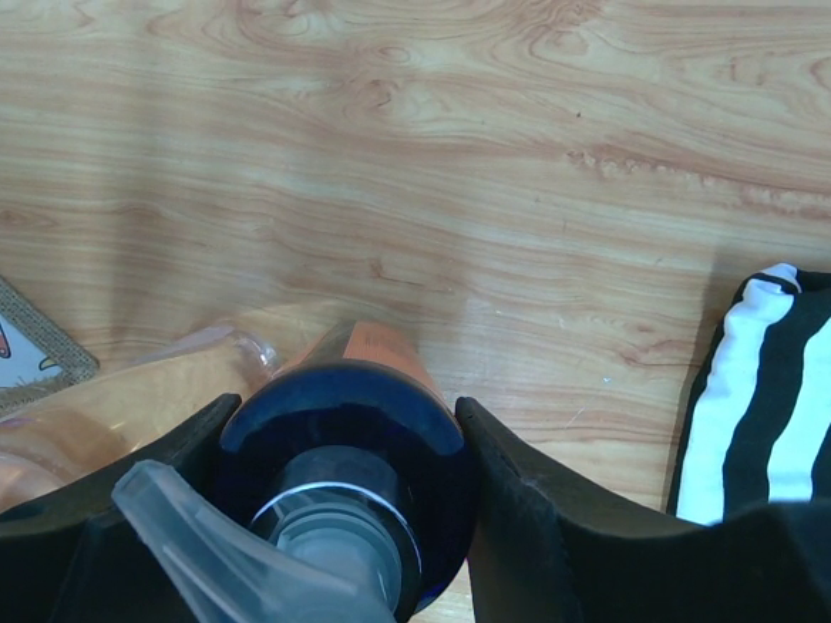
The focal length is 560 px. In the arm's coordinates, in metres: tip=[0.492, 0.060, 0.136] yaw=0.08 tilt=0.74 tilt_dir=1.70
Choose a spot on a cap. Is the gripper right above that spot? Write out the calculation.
Cap: pixel (332, 608)
Going straight down, the gripper lands at: (347, 410)
Offset right in the picture ≈ 0.006 m, ignoring height (the point only appears left of the landing spot because of the viewpoint)
Offset up in the picture ≈ -0.005 m
Picture right, in the arm's axes = (cos(yaw), sin(yaw)) = (cos(0.08), sin(0.08)) = (0.997, 0.080)
Picture up, in the arm's axes = (-sin(yaw), cos(yaw)) = (-0.080, 0.997)
Move = offset right · picture right + offset up · picture up = 0.006 · (0.997, 0.080) + (-0.005) · (-0.080, 0.997) = (0.006, -0.005) m
Goal = tip + move = (0.492, 0.060) + (0.006, -0.005) = (0.498, 0.055) m
Distance to move = √(0.006² + (-0.005)²) = 0.008 m
Lined up (within 0.02 m)? 0.008 < 0.02, so yes
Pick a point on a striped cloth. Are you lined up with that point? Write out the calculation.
Striped cloth: pixel (759, 413)
Going straight down, the gripper lands at: (347, 410)
Offset right in the picture ≈ 0.170 m
Offset up in the picture ≈ -0.025 m
Picture right, in the arm's axes = (cos(yaw), sin(yaw)) = (cos(0.08), sin(0.08)) = (0.997, 0.080)
Picture up, in the arm's axes = (-sin(yaw), cos(yaw)) = (-0.080, 0.997)
Move = offset right · picture right + offset up · picture up = 0.170 · (0.997, 0.080) + (-0.025) · (-0.080, 0.997) = (0.171, -0.011) m
Goal = tip + move = (0.492, 0.060) + (0.171, -0.011) = (0.663, 0.049) m
Distance to move = √(0.171² + (-0.011)²) = 0.171 m
Lined up (within 0.02 m)? 0.171 ≥ 0.02, so no
